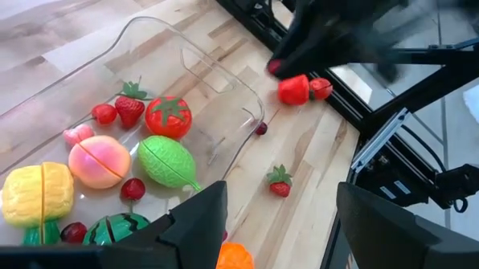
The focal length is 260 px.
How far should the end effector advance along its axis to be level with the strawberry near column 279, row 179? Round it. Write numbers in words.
Twenty-four centimetres.
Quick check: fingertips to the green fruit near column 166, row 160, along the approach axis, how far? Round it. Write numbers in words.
Sixteen centimetres.
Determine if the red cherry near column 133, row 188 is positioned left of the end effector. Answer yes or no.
Yes.
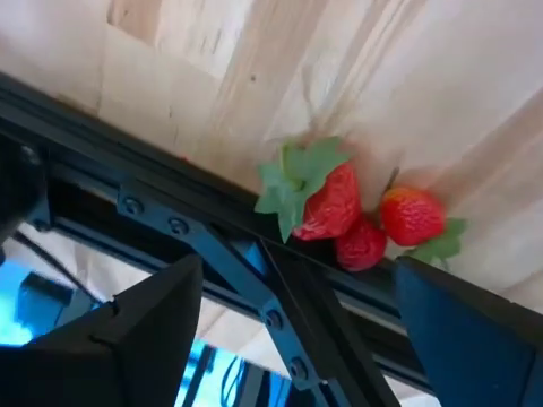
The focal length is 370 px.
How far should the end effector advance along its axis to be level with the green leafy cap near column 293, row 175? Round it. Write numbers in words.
Three centimetres.
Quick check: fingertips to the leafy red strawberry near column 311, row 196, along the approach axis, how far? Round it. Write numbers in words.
Three centimetres.
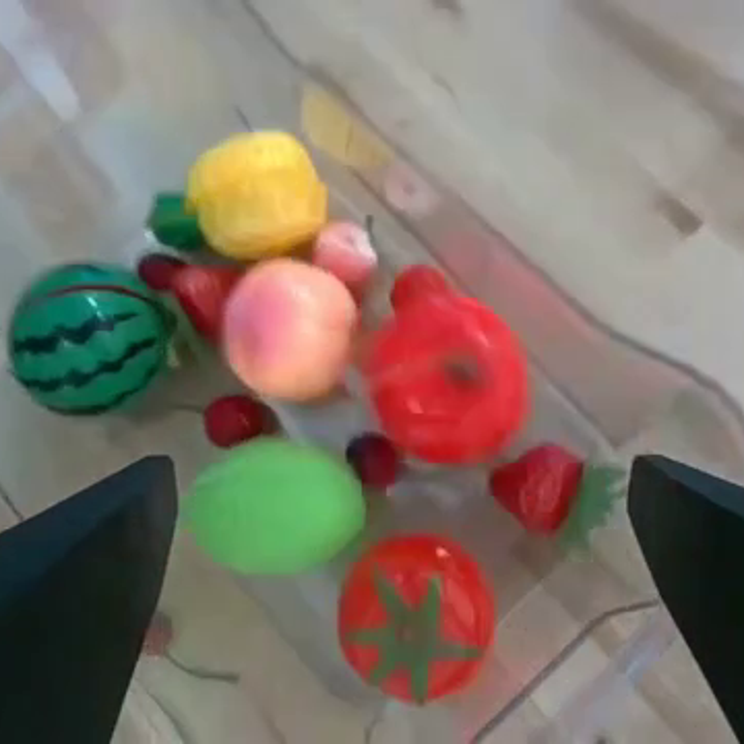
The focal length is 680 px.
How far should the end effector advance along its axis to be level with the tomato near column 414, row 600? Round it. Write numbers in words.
Eight centimetres.
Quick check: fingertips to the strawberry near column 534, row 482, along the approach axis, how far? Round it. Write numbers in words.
Eleven centimetres.
